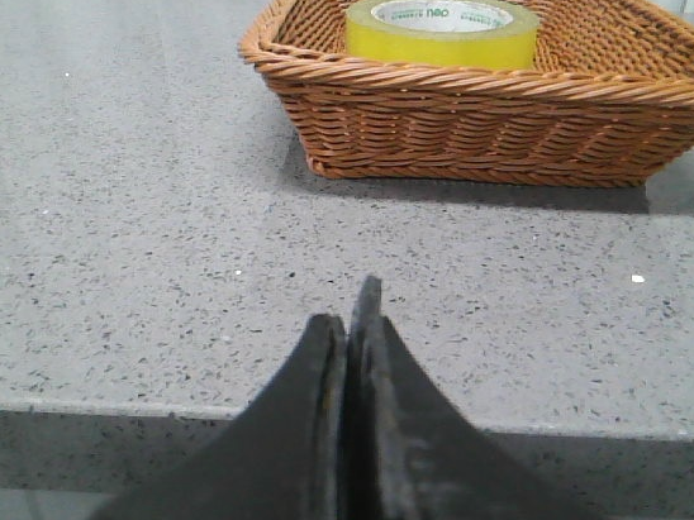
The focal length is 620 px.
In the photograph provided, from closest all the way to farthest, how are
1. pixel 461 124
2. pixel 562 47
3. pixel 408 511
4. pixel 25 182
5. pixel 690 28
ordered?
pixel 408 511 < pixel 461 124 < pixel 25 182 < pixel 690 28 < pixel 562 47

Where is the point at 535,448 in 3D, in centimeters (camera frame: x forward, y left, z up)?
(18.7, -5.5, -5.5)

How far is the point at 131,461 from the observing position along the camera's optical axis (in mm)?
194

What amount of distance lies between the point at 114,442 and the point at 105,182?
15.2 cm

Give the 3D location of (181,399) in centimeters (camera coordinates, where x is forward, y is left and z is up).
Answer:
(19.1, 5.0, -4.2)

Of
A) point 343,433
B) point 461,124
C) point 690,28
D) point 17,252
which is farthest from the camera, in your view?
point 690,28

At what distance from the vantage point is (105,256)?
0.25m

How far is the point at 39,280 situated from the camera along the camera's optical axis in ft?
0.78

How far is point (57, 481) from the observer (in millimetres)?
198

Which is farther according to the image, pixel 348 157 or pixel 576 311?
pixel 348 157

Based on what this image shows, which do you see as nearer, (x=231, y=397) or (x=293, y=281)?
(x=231, y=397)

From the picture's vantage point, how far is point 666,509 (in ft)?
0.64

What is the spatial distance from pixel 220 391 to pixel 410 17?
0.29 metres

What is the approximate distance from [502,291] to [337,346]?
0.463 ft

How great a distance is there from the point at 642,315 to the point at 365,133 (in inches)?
5.47

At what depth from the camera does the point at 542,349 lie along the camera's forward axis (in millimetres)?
214

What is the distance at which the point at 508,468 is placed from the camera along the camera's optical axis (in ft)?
0.23

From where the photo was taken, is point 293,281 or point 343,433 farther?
point 293,281

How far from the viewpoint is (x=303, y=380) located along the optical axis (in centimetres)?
9.3

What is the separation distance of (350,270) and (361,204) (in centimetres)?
5.4

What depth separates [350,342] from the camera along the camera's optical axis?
0.12m

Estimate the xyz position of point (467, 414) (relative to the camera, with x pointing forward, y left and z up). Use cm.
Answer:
(18.9, -3.6, -4.6)

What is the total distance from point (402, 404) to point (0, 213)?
9.94 inches
